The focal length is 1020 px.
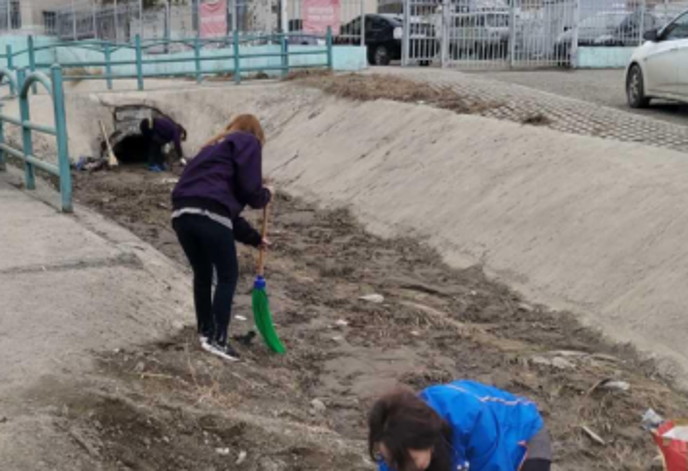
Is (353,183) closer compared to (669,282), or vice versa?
(669,282)

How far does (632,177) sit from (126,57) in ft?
66.3

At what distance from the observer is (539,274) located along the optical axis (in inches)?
304

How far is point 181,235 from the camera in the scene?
18.2 feet

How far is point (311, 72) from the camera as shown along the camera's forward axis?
18.3 metres

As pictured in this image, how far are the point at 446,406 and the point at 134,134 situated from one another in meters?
12.6

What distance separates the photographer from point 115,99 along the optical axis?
16384mm

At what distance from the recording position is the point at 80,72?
22.7 metres

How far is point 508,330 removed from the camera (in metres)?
6.79

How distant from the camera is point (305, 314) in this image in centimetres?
694

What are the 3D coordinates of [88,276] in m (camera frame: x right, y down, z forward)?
(-1.66, 0.26, 6.46)

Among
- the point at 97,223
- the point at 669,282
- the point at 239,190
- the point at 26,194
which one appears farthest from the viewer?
the point at 26,194

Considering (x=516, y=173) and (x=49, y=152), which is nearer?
(x=516, y=173)

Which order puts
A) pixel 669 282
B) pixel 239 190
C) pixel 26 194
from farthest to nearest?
pixel 26 194
pixel 669 282
pixel 239 190

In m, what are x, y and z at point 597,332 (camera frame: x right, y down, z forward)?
(1.60, 0.62, 6.65)

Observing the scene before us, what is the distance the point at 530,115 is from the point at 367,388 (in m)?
6.48

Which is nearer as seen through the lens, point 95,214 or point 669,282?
point 669,282

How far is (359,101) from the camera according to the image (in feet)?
46.4

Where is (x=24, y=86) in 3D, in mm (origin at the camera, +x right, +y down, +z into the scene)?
(-3084, -1445, 9595)

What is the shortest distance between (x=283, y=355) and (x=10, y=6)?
32379 mm

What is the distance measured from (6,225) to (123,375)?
3.86m

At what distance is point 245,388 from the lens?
203 inches

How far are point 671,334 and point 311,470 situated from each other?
2.91 meters
